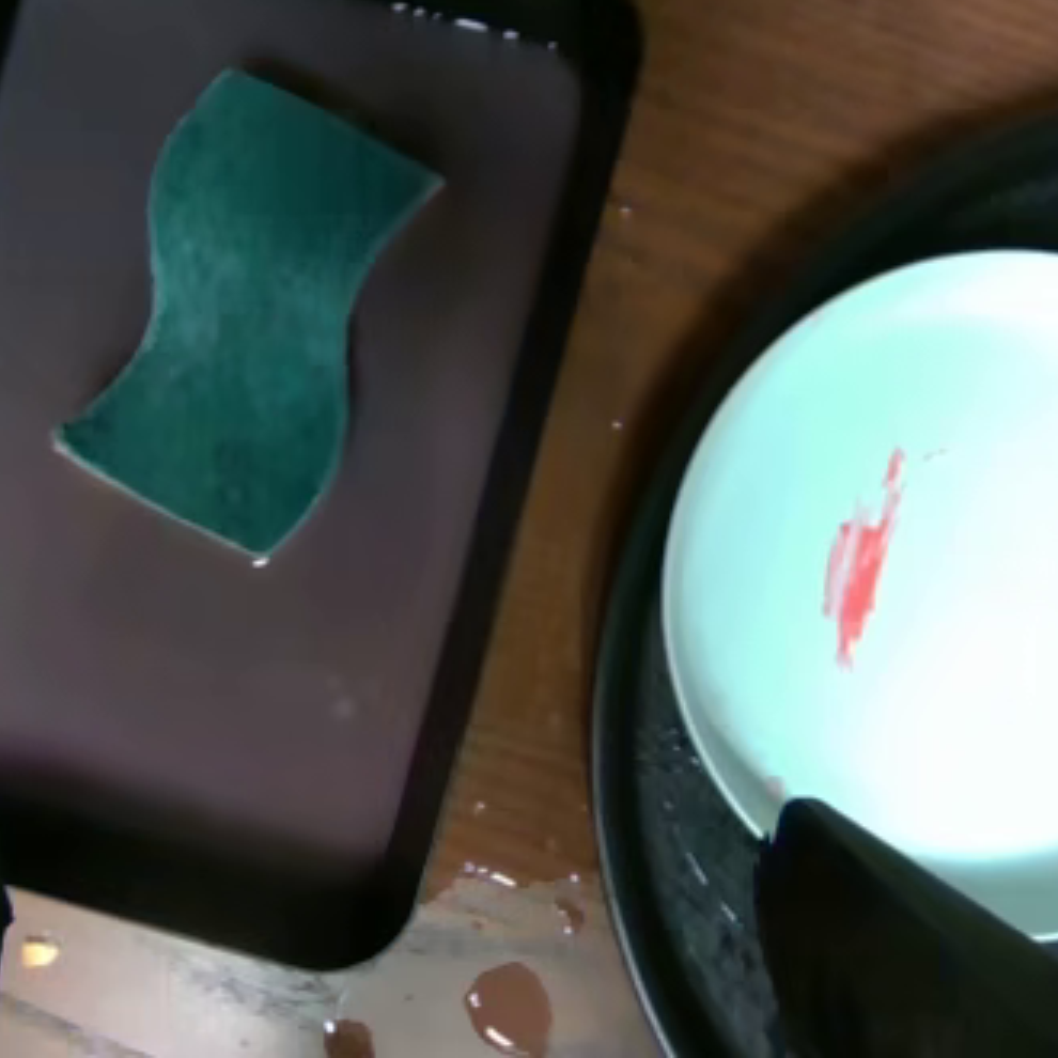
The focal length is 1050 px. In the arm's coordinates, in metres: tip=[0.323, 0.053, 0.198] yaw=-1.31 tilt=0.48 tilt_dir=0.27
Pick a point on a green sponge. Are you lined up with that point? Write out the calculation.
Green sponge: at (286, 193)
Spot straight below the gripper: (383, 617)
Gap right in the image ~ -0.027 m
Gap up in the image ~ 0.114 m
Image right, in the arm's axes = (cos(yaw), sin(yaw)) = (cos(-1.31), sin(-1.31)) = (0.258, -0.966)
Image up, in the arm's axes = (-sin(yaw), cos(yaw)) = (0.966, 0.258)
Move = gap right * image right + gap up * image up = -0.027 * (0.258, -0.966) + 0.114 * (0.966, 0.258) = (0.103, 0.055) m
Goal = tip + move = (0.323, 0.053) + (0.103, 0.055) = (0.426, 0.108) m
Length of the move = sqrt(0.103**2 + 0.055**2) = 0.117 m
Lined up (within 0.02 m)? 0.117 >= 0.02, so no
